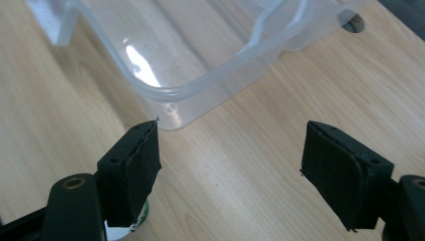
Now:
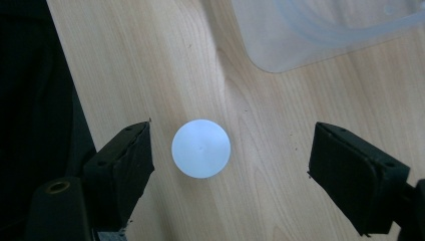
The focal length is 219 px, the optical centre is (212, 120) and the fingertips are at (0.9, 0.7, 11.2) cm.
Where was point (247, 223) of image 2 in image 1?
out of view
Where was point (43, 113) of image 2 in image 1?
out of view
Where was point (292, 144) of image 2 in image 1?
[211, 182]
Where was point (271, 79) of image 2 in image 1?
[176, 135]
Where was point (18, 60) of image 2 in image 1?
out of view
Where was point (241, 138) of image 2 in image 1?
[165, 193]
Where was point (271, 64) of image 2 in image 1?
[173, 124]
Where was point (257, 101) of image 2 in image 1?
[169, 156]
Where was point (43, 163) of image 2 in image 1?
out of view
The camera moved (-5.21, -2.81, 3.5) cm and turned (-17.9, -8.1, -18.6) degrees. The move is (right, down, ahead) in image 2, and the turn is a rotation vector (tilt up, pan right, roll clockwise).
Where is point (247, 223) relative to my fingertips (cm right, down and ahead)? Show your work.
Same point in image 1: out of view, so can't triangulate
Estimated depth ≈ 20.2 cm
Right of the camera = (x - centre x) · depth / focal length = (247 - 212) · 20.2 / 219 = 3.2 cm
Down from the camera = (y - centre y) · depth / focal length = (223 - 120) · 20.2 / 219 = 9.5 cm
Offset = (right, down, depth) - fingertips = (3.2, 9.5, 20.2) - (0.9, 0.7, 11.2) = (2.3, 8.8, 9.0) cm
Between the fingers? no
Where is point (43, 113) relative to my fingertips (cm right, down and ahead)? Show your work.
Same point in image 1: out of view, so can't triangulate
Estimated depth ≈ 24.9 cm
Right of the camera ≈ -19.4 cm
Down from the camera ≈ -0.7 cm
Offset = (right, down, depth) - fingertips = (-19.4, -0.7, 24.9) - (0.9, 0.7, 11.2) = (-20.3, -1.4, 13.7) cm
Between the fingers? no
